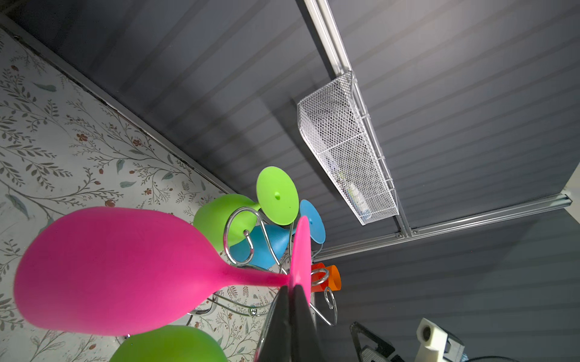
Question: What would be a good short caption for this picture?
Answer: Colourful drinkware by a grey ribbed wall

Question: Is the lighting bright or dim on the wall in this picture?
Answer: The wall looks fairly dim, with soft, muted light across its grey surface.

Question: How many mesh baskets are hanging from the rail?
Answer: One

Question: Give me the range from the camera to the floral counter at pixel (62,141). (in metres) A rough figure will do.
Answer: 0.36

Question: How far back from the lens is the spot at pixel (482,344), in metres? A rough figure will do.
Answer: 0.63

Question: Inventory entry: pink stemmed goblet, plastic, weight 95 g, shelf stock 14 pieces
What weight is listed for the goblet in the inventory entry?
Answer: 95 g

